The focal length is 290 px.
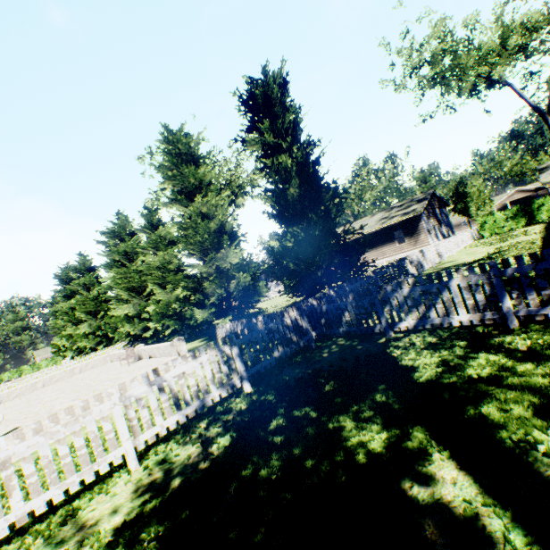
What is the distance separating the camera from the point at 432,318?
6.61 m

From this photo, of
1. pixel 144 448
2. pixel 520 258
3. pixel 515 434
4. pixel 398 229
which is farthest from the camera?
pixel 398 229

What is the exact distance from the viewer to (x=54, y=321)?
4871 cm

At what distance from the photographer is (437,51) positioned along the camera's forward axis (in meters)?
20.5

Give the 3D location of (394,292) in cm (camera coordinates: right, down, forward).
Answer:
(300, 43, 716)

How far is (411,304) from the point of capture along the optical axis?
22.7 feet

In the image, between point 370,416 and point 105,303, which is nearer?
point 370,416

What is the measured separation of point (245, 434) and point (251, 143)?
1218 centimetres

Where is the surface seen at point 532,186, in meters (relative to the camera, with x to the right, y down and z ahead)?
(60.59, -20.94, 66.14)

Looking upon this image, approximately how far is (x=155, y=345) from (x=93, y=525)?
15.2m

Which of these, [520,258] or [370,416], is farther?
[520,258]

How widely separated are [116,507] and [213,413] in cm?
239

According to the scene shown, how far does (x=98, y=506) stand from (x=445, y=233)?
122ft

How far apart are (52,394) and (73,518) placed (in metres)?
17.7

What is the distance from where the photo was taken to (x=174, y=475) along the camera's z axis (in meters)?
4.41

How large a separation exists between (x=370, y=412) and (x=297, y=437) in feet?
3.74

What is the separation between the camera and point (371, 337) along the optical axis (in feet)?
26.0

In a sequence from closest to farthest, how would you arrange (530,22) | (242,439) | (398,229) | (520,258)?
(242,439) → (520,258) → (530,22) → (398,229)

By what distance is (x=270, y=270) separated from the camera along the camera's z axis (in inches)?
539

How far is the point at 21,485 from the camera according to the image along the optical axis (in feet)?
19.5

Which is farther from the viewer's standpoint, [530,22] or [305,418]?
[530,22]

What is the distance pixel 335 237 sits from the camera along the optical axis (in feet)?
40.3

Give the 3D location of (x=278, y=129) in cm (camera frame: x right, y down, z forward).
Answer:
(15, -659, 1287)
